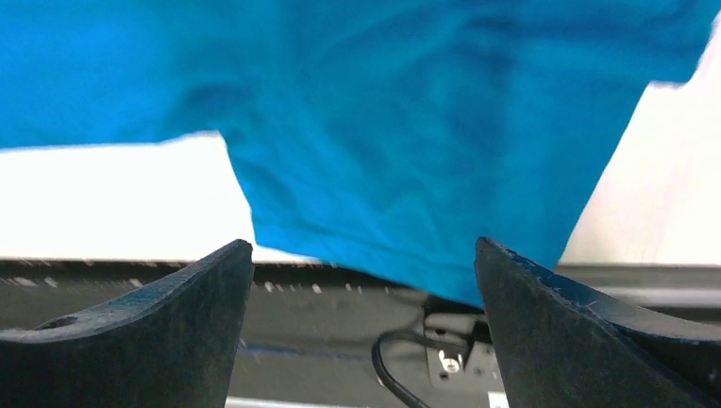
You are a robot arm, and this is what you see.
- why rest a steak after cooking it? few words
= So the juices redistribute
- Let me know the depth of the sleeve at (405, 162). Report lengths in cm. Round it. Just the number.
= 20
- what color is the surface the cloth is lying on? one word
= White
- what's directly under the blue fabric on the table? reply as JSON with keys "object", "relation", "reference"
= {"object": "white surface", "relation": "under", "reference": "blue fabric"}
- Could you figure out which of point (346, 294) and point (159, 126) is farther away?
= point (346, 294)
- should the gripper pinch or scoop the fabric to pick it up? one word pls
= Pinch
